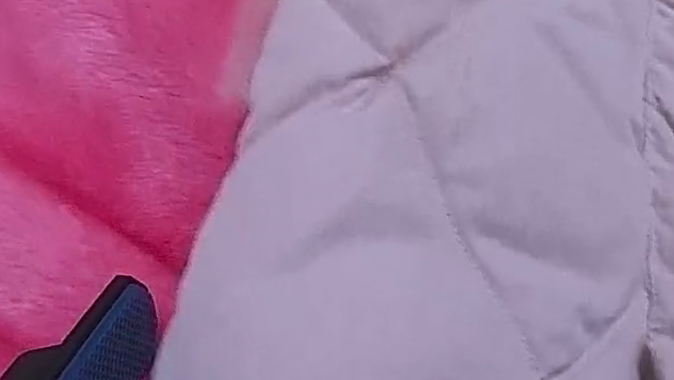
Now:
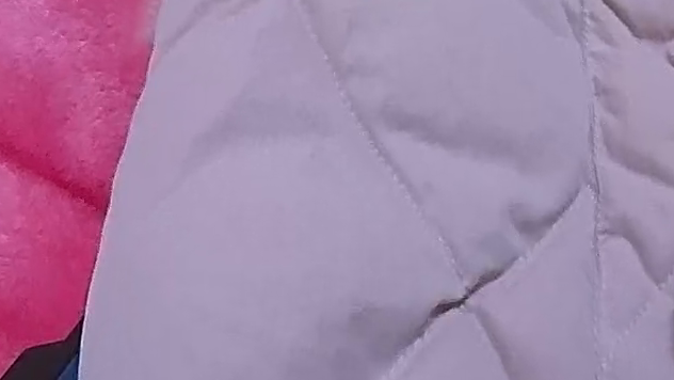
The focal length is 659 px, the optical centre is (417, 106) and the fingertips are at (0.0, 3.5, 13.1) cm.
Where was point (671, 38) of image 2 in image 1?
out of view
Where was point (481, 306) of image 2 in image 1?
out of view
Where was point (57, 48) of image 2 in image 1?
[125, 90]
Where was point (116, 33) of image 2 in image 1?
[195, 87]
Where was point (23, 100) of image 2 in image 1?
[84, 139]
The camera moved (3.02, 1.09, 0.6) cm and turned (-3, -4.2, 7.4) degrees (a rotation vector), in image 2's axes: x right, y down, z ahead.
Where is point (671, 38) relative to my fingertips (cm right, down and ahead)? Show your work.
Match in image 1: out of view, so can't triangulate
Depth by eye: about 14.2 cm
Right of the camera: about 5.8 cm
Down from the camera: about -1.6 cm
Offset = (right, down, depth) - fingertips = (5.8, -1.6, 14.2) - (0.0, 3.5, 13.1) = (5.8, -5.1, 1.1) cm
Between the fingers? no
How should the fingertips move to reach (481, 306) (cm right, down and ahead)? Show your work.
Match in image 1: out of view, so can't triangulate
Depth by eye: about 10.2 cm
Right of the camera = (x - centre x) * depth / focal length = (481 - 417) * 10.2 / 659 = 1.0 cm
Down from the camera = (y - centre y) * depth / focal length = (306 - 106) * 10.2 / 659 = 3.1 cm
Offset = (right, down, depth) - fingertips = (1.0, 3.1, 10.2) - (0.0, 3.5, 13.1) = (1.0, -0.4, -2.9) cm
Between the fingers? maybe
